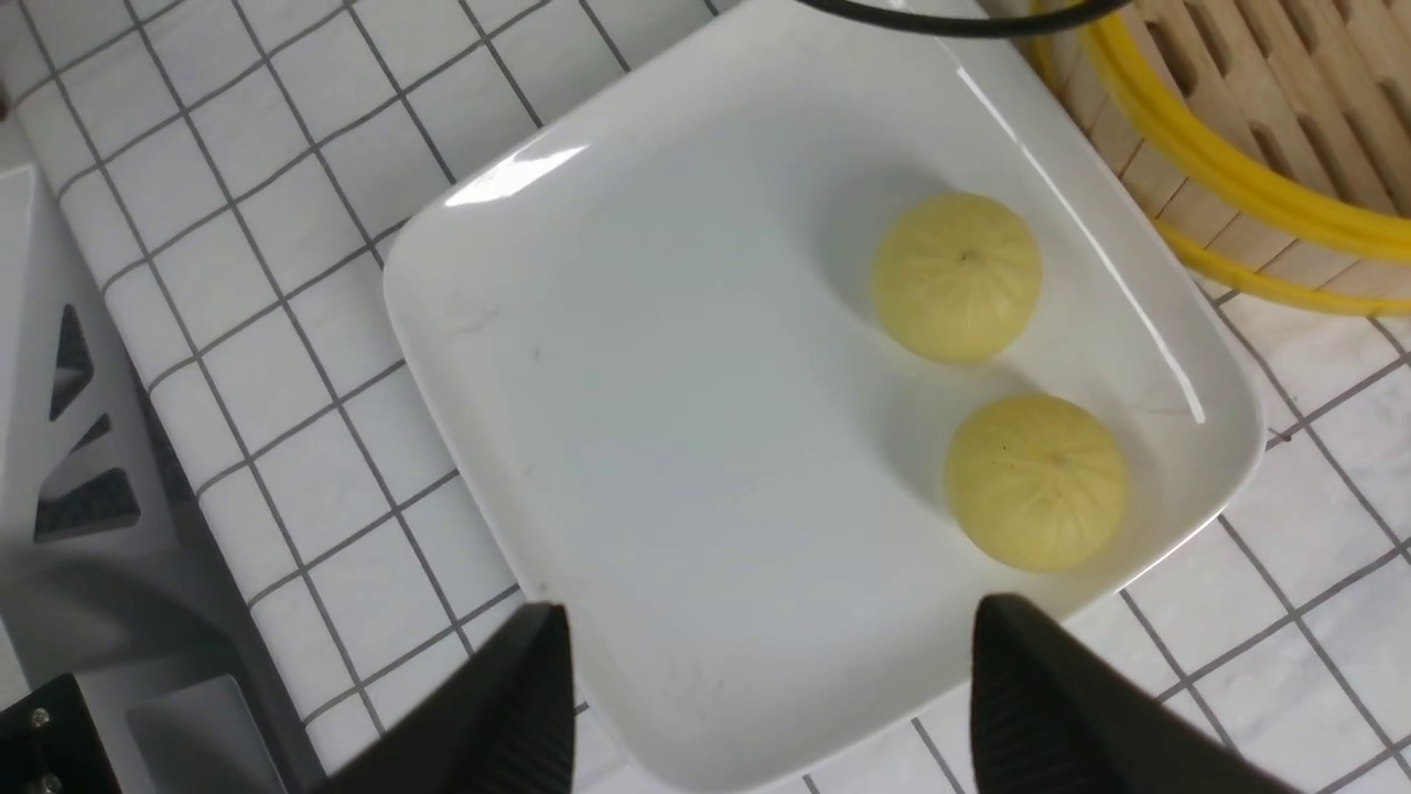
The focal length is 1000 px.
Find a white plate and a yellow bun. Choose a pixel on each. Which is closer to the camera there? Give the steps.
White plate: at (692, 420), depth ≈ 36.2 cm
Yellow bun: at (1036, 467), depth ≈ 30.0 cm
Compare the depths: 30.0 < 36.2
Closer to the camera: yellow bun
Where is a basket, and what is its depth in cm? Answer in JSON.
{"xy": [1237, 97], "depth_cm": 33.2}
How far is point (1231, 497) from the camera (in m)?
0.309
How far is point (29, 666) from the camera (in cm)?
51.5
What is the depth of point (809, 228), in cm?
36.9
